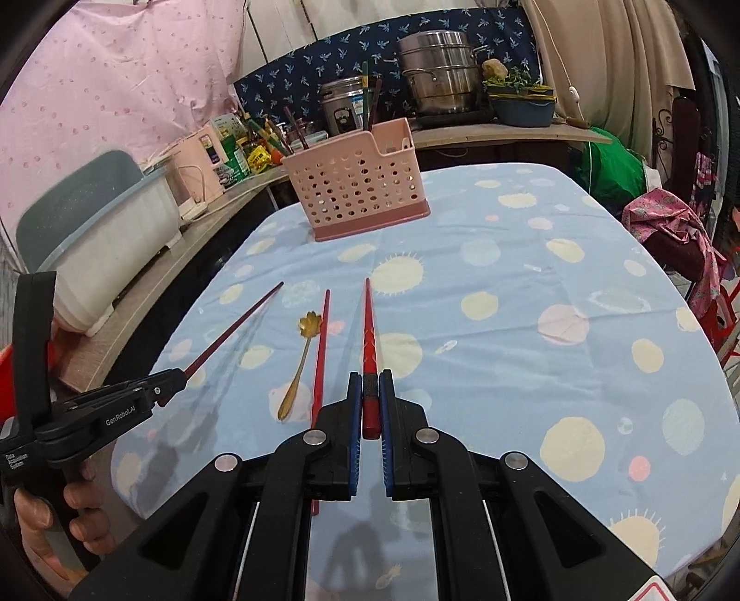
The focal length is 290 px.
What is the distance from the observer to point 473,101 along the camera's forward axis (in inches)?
29.69

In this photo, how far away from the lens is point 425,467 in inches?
2.61

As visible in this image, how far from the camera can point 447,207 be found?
0.40 meters

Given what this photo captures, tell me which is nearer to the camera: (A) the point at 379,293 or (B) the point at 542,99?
(A) the point at 379,293

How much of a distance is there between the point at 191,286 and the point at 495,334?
2.637 ft

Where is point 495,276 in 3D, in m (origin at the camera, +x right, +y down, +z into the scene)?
(0.123, -0.034, 0.267)

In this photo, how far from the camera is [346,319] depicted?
288mm

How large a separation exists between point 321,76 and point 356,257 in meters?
1.21

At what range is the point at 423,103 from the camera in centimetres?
79.7

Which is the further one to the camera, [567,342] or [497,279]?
[497,279]

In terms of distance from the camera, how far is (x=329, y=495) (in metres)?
0.06

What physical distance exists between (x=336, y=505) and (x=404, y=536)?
0.05 metres

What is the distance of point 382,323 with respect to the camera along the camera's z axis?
269 millimetres

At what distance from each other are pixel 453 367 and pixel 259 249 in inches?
16.79

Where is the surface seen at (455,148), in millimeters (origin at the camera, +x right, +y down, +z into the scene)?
(258, -501, 755)

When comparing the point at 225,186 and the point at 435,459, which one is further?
the point at 225,186

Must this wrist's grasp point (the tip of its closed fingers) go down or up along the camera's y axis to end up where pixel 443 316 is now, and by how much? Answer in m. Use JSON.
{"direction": "up", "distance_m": 0.031}

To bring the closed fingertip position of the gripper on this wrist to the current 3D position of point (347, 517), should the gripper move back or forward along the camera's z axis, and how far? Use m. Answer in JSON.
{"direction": "forward", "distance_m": 0.020}

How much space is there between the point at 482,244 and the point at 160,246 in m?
0.63

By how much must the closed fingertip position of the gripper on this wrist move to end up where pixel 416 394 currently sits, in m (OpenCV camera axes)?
(0.032, 0.026, 0.076)

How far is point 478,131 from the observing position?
0.68 m

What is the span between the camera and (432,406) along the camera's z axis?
0.638 ft

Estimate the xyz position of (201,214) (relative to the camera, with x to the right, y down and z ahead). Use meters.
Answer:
(-0.478, -0.271, 0.672)

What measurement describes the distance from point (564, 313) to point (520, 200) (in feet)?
0.79

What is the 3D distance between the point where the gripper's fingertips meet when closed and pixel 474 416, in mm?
92

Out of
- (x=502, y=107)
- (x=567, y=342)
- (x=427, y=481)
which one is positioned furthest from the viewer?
(x=502, y=107)

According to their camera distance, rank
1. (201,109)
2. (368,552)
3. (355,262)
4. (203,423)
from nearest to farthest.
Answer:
(368,552) → (203,423) → (355,262) → (201,109)
